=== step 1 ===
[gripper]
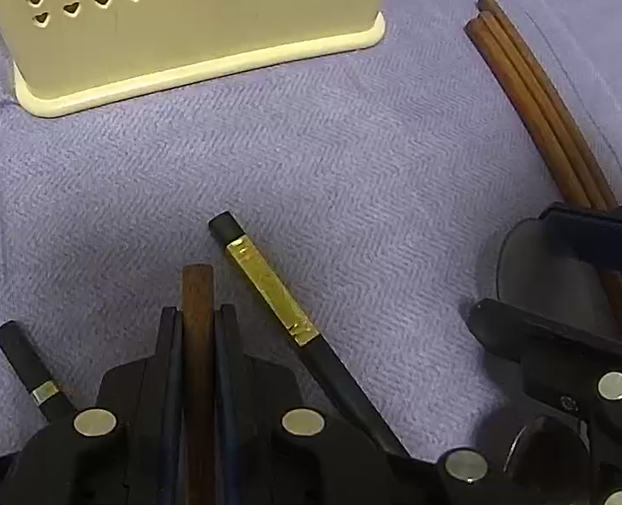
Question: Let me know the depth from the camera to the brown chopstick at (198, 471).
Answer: Roughly 10.9 centimetres

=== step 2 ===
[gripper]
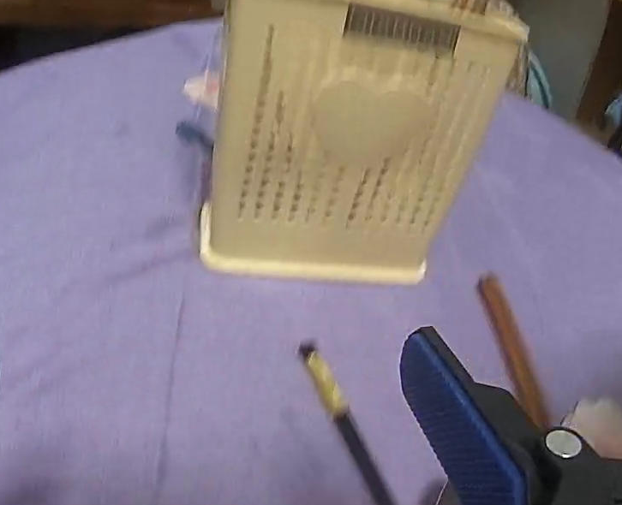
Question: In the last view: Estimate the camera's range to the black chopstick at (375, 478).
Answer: Roughly 20.2 centimetres

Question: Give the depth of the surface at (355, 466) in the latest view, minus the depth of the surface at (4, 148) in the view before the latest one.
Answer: 6.9 centimetres

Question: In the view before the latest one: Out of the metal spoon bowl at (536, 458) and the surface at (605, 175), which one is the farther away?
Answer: The surface at (605, 175)

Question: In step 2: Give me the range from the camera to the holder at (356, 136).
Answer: Roughly 23.5 centimetres

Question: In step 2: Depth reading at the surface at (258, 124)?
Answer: Roughly 22.5 centimetres

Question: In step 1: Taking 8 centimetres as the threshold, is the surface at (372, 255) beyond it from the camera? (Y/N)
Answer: Y

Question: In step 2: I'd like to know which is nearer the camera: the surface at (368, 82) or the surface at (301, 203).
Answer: The surface at (368, 82)

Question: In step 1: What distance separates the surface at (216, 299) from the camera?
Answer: Roughly 13.2 centimetres

